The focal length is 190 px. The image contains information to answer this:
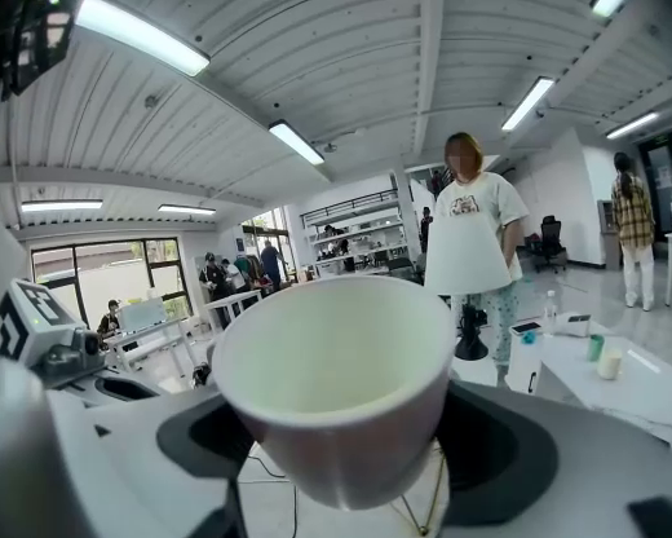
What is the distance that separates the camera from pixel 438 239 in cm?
41.9

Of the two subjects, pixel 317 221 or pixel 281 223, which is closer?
pixel 317 221

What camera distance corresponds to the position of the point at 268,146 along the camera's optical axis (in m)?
2.647

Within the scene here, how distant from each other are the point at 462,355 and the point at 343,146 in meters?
3.585

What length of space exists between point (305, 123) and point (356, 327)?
3.056 m

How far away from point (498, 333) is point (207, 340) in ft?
13.914

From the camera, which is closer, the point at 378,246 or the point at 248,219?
the point at 378,246

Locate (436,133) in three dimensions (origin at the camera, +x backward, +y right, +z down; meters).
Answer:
(-2.848, 1.712, -2.392)

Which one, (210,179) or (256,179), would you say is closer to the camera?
(210,179)

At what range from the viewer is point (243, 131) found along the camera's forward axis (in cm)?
215.8

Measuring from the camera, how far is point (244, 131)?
2172 mm

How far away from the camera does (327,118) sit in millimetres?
2335

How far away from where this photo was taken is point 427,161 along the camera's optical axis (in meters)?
3.596

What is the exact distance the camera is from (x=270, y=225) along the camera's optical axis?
15.713 ft

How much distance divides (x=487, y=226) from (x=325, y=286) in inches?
17.84

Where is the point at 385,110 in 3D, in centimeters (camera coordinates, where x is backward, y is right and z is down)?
(-230.2, 66.9, -222.2)

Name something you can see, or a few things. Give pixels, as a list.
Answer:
- cup (334, 382)

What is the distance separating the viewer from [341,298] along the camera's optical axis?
0.301 ft
